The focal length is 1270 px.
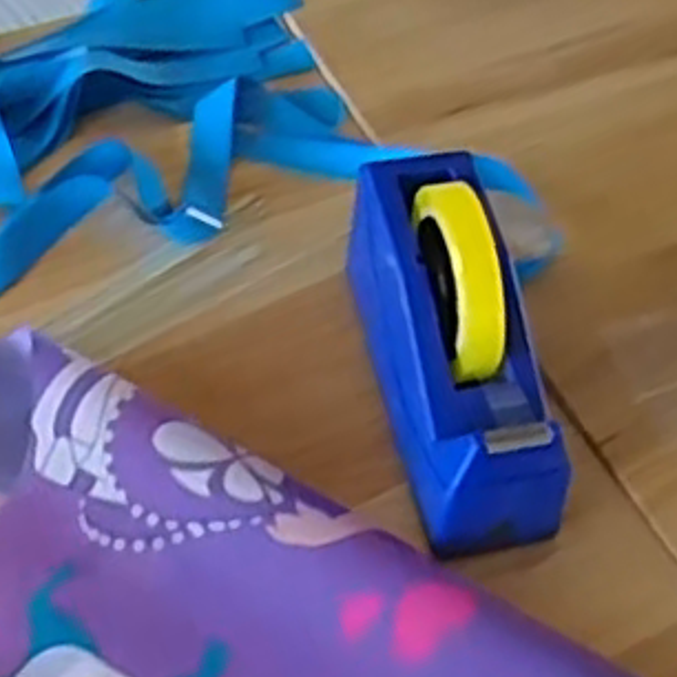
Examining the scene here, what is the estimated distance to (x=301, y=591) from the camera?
0.63 meters

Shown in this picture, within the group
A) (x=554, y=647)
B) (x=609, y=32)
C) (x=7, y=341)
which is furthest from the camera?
(x=609, y=32)

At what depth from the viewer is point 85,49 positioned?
87.1 cm

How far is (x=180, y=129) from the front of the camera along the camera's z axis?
0.84 m

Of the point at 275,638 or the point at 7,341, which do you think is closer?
the point at 275,638

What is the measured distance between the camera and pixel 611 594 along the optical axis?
26.21 inches

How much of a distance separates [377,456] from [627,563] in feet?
0.49

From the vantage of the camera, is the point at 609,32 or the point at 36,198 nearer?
the point at 36,198

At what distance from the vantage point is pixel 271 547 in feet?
2.10

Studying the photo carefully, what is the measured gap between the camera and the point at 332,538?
0.64 m

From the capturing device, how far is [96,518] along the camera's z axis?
660mm

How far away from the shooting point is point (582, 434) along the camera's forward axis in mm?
717

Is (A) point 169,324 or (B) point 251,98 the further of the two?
(B) point 251,98

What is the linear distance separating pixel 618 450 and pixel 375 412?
0.14m

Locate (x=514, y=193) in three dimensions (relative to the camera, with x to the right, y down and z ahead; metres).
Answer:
(0.110, -0.090, 0.785)

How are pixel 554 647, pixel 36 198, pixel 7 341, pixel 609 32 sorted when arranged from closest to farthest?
pixel 554 647 < pixel 7 341 < pixel 36 198 < pixel 609 32

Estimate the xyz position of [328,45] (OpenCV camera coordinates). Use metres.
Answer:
(-0.006, -0.205, 0.893)

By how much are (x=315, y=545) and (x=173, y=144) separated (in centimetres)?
31.7

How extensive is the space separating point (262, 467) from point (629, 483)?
0.21m

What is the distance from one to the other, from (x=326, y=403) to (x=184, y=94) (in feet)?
0.85

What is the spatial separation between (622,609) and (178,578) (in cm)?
23.2

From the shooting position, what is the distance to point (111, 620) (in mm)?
631

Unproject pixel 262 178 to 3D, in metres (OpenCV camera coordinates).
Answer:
(-0.049, -0.105, 0.837)
